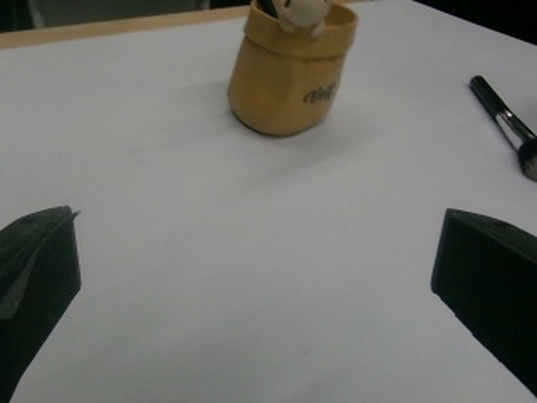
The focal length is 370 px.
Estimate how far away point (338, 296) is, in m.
0.176
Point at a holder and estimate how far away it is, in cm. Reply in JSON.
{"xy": [292, 79], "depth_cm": 23.7}
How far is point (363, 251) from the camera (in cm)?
19.8
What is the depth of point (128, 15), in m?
1.621
